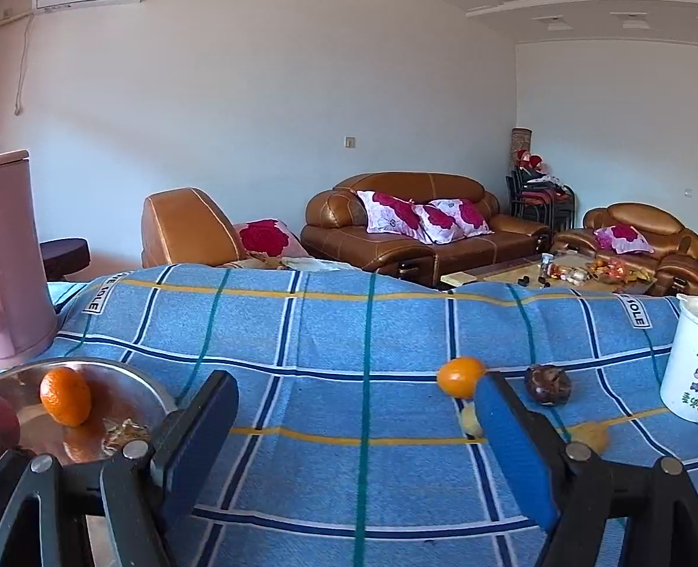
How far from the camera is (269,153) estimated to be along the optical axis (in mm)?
2438

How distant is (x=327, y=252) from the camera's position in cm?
235.0

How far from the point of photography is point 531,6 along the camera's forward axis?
2.526 metres

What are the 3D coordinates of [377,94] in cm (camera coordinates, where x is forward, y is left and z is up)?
(278.5, -24.2, 161.2)

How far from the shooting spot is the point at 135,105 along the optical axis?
1.811m

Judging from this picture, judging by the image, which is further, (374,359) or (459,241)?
(459,241)

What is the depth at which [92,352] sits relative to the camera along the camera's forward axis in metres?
0.300

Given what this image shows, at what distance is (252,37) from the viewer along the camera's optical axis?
6.847ft

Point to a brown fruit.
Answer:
[548,385]

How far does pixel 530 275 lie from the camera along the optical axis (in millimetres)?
1653

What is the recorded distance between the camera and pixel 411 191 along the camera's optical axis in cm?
286.5

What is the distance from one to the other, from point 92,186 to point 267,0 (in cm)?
181.6

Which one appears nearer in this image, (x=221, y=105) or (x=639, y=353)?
(x=639, y=353)

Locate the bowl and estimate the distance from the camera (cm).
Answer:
(148, 387), 22.2 cm

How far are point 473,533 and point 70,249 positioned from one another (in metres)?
1.965

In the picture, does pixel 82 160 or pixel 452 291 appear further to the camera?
pixel 82 160

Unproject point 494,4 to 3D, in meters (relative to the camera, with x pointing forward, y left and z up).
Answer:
(2.774, -1.543, 2.978)

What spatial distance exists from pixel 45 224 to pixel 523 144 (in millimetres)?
4849

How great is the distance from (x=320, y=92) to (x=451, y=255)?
1583 mm
